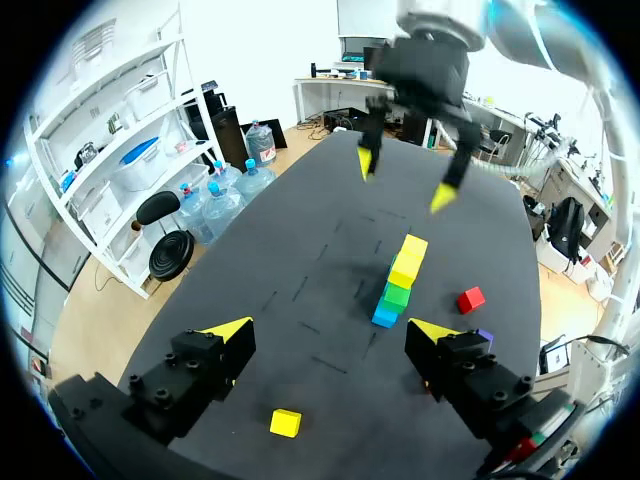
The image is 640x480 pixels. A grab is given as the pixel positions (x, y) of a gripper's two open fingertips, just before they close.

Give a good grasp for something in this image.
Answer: [[381, 272], [418, 286]]

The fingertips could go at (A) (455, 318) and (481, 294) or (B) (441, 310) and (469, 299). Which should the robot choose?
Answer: A

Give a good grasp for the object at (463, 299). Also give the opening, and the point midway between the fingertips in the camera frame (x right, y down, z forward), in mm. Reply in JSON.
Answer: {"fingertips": [[453, 287], [472, 324]], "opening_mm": 70, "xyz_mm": [212, 97, 274]}

